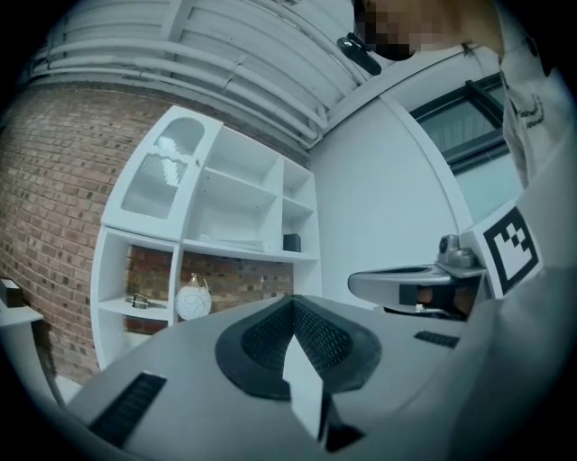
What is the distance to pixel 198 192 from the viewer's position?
2.089ft

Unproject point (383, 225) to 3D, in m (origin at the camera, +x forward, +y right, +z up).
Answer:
(0.819, 0.617, 0.022)

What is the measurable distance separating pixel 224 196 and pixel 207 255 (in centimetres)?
33.5

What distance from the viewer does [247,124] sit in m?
1.125

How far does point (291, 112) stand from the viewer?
3.698 ft

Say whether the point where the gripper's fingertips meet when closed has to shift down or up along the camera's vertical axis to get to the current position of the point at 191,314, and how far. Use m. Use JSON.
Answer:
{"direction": "down", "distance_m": 0.223}

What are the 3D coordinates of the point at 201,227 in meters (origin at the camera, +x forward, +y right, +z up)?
(0.642, -0.469, 0.008)

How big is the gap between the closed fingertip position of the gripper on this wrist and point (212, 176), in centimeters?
62.9

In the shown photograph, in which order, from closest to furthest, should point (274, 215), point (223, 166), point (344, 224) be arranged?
point (274, 215), point (223, 166), point (344, 224)

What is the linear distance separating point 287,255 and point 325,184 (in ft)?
3.162

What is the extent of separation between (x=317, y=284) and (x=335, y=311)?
74.4 centimetres

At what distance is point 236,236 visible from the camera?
0.757m

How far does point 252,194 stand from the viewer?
0.699 m

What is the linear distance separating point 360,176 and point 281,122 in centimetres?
93.1

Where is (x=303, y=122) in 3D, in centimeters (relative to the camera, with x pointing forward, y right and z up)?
(122.7, 12.5, 111.5)

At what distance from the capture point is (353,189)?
105.8cm

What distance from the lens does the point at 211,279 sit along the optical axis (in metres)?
0.654

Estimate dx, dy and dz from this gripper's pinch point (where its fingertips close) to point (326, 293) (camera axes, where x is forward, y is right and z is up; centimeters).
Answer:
(93.5, 28.2, -47.4)

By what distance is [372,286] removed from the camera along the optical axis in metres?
0.115

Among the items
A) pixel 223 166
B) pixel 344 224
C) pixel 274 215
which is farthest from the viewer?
pixel 344 224

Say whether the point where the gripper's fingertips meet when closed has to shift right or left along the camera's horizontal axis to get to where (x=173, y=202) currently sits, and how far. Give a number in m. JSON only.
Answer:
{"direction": "left", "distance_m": 0.409}

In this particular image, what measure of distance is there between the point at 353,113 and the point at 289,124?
2.446 feet

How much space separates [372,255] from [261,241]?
0.739 meters

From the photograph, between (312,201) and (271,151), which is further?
(312,201)

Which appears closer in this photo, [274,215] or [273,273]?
[274,215]

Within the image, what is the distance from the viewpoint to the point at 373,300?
0.112m

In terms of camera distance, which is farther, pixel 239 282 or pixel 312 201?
pixel 312 201
